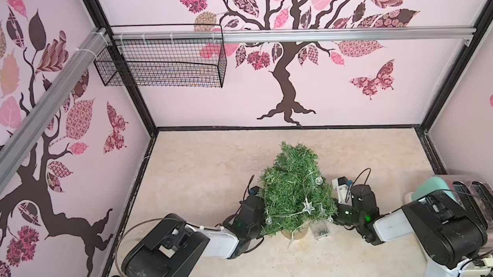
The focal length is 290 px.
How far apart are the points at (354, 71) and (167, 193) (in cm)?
83.3
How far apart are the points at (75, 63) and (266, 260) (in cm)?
77.2
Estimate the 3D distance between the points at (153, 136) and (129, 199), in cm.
30.8
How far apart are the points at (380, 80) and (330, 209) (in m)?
0.647
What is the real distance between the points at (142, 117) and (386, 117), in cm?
103.5
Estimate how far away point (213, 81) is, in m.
0.890
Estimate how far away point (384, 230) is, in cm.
71.6
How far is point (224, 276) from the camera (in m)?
0.855
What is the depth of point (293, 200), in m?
0.698
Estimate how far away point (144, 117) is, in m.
1.186
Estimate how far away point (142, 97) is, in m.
1.140
